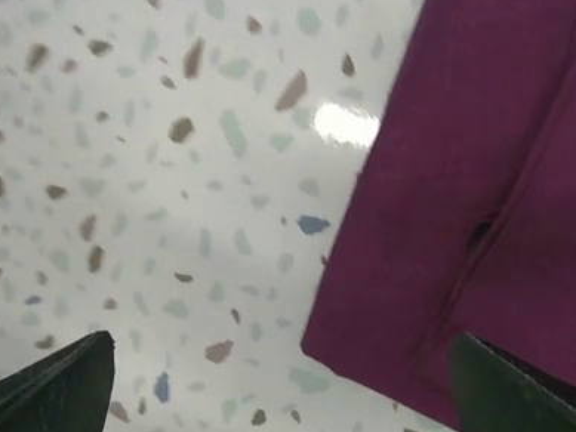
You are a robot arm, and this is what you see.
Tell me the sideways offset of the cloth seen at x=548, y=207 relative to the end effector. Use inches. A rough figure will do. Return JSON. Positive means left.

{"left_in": -4}

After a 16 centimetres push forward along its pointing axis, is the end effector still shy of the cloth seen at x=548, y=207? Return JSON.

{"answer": false}

